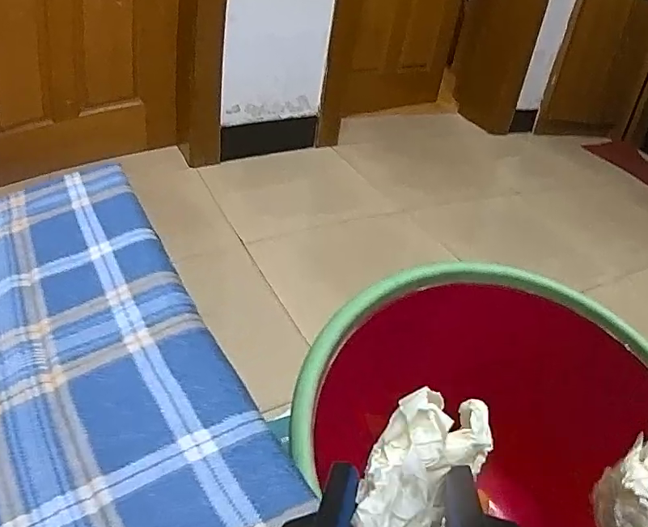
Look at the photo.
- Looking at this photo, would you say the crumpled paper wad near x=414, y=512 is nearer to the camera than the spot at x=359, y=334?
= Yep.
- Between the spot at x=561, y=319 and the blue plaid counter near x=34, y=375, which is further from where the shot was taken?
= spot at x=561, y=319
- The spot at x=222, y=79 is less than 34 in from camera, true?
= Nope.
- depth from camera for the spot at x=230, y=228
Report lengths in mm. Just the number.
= 1329
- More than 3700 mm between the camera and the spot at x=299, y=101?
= Nope.
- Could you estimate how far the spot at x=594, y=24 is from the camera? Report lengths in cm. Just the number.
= 193
